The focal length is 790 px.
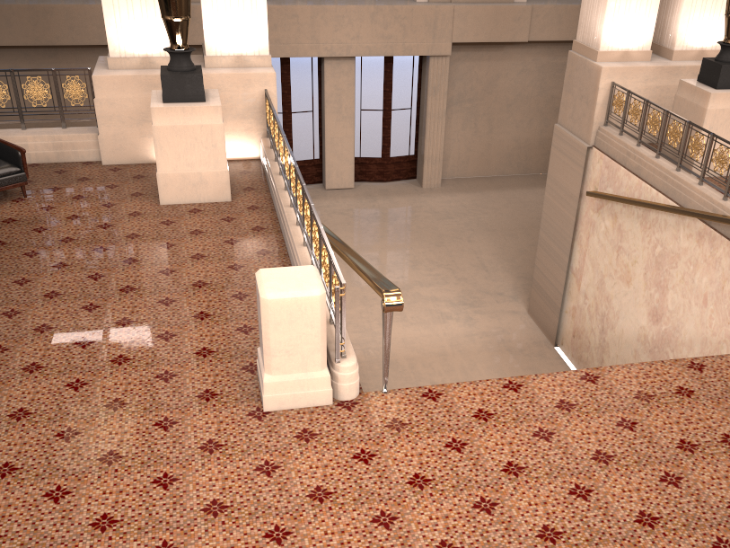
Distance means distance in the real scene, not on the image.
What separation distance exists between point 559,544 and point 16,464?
3.05 meters

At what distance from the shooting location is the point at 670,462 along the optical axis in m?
4.56

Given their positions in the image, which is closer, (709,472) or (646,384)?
(709,472)

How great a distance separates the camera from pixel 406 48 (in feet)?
52.5

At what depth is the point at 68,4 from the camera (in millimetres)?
14610

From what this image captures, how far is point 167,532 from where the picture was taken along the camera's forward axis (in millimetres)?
4007

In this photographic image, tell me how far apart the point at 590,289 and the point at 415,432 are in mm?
6313

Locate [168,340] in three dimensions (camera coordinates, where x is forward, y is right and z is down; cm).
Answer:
(574, -142, 48)

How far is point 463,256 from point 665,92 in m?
5.03

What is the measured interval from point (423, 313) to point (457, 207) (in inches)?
182

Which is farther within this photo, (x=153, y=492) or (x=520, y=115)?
(x=520, y=115)

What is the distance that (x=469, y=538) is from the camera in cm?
398

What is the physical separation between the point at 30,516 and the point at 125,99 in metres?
5.79

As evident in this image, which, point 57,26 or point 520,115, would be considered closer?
point 57,26

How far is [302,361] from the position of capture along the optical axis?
488cm

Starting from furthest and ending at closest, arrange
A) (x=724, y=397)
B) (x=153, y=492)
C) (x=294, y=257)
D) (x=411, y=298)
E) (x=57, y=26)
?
1. (x=57, y=26)
2. (x=411, y=298)
3. (x=294, y=257)
4. (x=724, y=397)
5. (x=153, y=492)

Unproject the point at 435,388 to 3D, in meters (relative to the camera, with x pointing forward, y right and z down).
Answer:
(5.23, 0.47, 0.76)

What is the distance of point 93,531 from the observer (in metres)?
4.01

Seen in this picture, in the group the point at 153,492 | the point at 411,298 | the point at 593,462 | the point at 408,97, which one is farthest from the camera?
the point at 408,97

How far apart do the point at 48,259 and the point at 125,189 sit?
1.74m

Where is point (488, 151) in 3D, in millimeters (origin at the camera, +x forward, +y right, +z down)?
(17994, 2757, -2721)

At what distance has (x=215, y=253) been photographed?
7.08 metres

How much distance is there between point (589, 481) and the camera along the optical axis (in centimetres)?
440
